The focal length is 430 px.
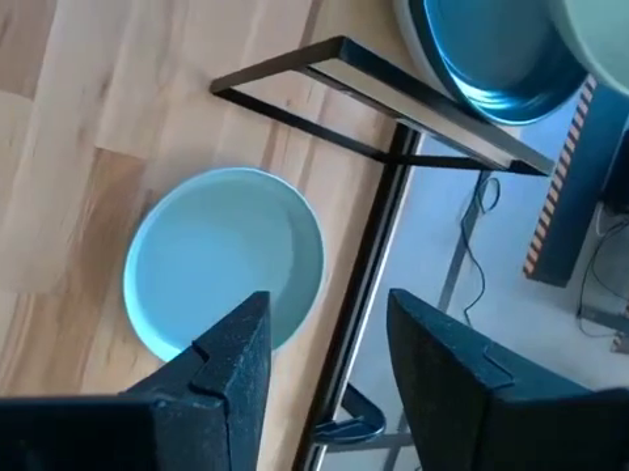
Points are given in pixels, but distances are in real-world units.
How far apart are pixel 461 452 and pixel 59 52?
1.089ft

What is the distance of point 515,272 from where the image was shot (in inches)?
88.25

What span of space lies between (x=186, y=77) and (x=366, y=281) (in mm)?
272

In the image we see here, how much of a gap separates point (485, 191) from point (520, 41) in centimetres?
179.6

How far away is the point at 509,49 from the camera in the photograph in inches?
10.96

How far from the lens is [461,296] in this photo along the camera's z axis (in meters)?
2.03

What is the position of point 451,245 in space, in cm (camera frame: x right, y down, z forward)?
(60.2, 4.3, 191.0)

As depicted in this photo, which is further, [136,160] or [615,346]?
[615,346]

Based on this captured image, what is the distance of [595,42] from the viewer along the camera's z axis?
0.21m

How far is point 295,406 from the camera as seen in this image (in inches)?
18.53

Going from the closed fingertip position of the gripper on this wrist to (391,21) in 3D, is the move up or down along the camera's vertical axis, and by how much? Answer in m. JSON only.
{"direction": "up", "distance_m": 0.142}

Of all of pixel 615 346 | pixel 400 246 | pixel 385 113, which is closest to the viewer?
pixel 385 113

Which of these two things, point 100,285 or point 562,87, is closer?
point 562,87

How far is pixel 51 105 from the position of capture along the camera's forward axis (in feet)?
0.94

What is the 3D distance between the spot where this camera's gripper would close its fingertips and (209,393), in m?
0.06

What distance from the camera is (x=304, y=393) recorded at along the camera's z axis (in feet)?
1.55

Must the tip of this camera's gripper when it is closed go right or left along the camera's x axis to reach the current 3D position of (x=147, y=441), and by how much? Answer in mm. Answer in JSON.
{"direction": "left", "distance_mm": 19}

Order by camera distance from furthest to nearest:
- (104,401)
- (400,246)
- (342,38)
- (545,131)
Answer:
(545,131), (400,246), (342,38), (104,401)

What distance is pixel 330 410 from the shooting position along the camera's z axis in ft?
1.58

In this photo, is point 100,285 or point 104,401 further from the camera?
point 100,285

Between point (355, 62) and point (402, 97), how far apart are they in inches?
1.58

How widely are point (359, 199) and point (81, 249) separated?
0.885 ft

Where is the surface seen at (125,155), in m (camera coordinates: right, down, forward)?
(-0.146, -0.062, 0.319)

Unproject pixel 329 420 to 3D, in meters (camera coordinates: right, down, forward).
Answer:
(0.017, 0.210, 0.482)

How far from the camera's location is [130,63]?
307 millimetres

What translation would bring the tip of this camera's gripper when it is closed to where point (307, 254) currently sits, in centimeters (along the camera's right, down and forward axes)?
(-1.2, 0.0, 31.3)

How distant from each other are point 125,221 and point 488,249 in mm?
1988
